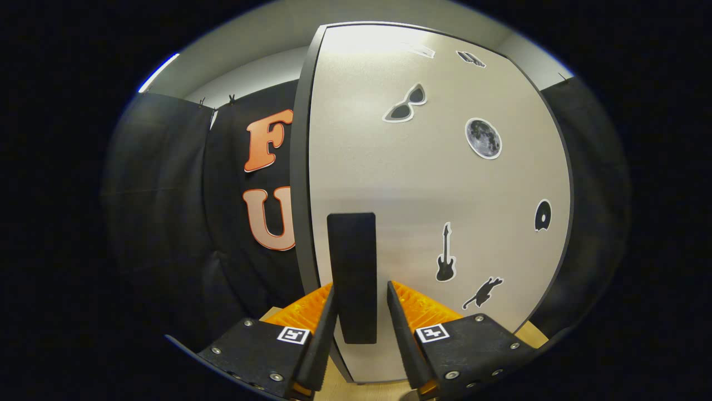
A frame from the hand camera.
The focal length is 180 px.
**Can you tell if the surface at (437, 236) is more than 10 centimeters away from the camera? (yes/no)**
Yes.

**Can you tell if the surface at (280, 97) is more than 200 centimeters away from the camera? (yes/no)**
No.

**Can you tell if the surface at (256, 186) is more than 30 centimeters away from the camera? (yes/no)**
Yes.

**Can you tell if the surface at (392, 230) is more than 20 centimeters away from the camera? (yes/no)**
No.

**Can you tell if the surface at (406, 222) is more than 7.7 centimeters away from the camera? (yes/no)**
Yes.

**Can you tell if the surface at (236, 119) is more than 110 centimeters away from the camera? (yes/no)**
No.

